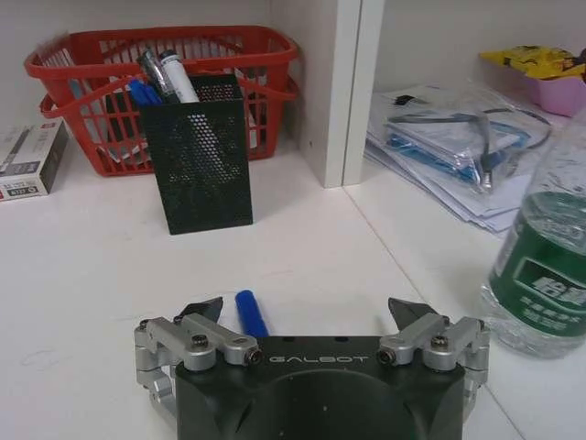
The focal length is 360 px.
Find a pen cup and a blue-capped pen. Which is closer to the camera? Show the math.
Pen cup: pixel (197, 154), depth: about 26.6 cm
Blue-capped pen: pixel (249, 314), depth: about 22.2 cm
Depths: 22.2 < 26.6
Closer to the camera: blue-capped pen
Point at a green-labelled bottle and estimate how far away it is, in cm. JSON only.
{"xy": [540, 276], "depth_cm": 17.8}
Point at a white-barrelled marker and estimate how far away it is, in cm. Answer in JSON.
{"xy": [179, 77], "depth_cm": 28.2}
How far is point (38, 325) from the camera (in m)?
0.228
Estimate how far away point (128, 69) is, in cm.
29.9
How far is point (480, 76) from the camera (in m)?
0.599
